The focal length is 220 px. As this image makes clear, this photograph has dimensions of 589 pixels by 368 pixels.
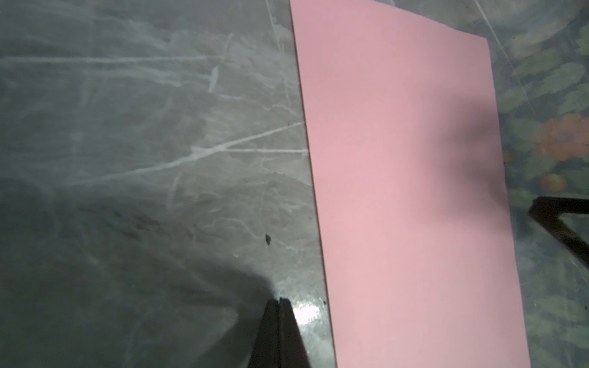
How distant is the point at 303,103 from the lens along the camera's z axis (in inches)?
4.31

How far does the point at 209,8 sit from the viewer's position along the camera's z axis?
92mm

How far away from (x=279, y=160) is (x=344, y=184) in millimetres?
38

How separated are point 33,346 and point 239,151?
0.09 metres

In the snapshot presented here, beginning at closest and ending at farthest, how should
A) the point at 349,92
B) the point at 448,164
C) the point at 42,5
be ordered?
the point at 42,5 < the point at 349,92 < the point at 448,164

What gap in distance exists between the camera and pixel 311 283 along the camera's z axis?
0.340ft

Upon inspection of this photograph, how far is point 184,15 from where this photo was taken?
0.09 metres

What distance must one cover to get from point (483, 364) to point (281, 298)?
17.0cm

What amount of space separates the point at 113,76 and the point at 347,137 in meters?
0.10

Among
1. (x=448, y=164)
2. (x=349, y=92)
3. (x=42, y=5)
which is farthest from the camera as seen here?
(x=448, y=164)

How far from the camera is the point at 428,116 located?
0.15m

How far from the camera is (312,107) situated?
0.11m

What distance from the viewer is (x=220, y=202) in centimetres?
8.8

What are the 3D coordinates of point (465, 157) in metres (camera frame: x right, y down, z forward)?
(0.126, -0.019, 0.170)

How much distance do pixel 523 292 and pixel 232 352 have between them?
24.9cm

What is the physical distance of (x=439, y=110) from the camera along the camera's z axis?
0.521 feet

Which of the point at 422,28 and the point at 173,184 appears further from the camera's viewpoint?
the point at 422,28

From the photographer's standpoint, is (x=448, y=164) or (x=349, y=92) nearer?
(x=349, y=92)

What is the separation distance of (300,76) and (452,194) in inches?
5.10

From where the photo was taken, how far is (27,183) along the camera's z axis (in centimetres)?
6.3

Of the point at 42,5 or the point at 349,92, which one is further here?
the point at 349,92

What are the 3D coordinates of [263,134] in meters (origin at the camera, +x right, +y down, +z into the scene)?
(-0.015, -0.021, 0.099)

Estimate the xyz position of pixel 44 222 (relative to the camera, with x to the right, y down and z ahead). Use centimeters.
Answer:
(-7.9, 1.1, 6.4)
